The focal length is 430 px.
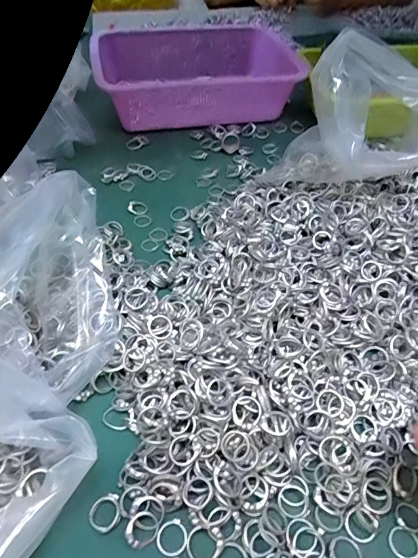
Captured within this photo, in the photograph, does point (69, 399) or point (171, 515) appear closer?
point (171, 515)

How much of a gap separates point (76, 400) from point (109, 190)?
0.279 metres

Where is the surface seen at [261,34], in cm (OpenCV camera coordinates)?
(8.6, -39.8, 69.3)

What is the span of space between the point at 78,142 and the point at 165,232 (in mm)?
199

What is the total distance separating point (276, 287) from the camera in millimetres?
375

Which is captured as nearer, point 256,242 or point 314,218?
point 256,242

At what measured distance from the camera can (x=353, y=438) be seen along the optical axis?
31.2 centimetres

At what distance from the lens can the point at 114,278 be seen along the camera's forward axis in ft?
1.357

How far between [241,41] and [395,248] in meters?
0.501

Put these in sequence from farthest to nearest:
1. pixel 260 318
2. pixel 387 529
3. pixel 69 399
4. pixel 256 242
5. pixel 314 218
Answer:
pixel 314 218 → pixel 256 242 → pixel 260 318 → pixel 69 399 → pixel 387 529

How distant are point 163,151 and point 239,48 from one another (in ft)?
0.957

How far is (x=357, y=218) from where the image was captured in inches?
17.52

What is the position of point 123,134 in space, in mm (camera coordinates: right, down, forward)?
(-122, -207, 611)

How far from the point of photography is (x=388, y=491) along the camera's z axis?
0.290 meters

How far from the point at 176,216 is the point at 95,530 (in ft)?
1.075

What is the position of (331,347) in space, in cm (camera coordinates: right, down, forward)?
(10.3, 5.7, 35.8)

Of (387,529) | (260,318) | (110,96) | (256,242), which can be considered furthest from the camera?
(110,96)

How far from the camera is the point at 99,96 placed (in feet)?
1.860

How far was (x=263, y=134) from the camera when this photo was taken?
2.069 ft

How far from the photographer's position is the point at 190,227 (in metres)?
0.478

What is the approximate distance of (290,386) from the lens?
32.4 centimetres

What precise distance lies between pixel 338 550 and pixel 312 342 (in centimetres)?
14.7

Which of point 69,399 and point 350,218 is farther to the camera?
point 350,218
